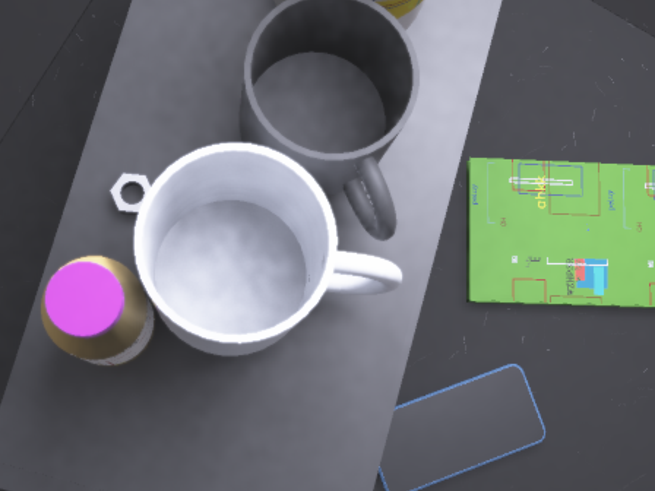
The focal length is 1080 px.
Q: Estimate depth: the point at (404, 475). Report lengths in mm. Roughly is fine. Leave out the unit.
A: 867
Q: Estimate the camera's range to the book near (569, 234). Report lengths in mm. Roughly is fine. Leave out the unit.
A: 907
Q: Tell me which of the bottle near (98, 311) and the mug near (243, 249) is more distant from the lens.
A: mug
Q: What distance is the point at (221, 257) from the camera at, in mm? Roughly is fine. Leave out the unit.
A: 557
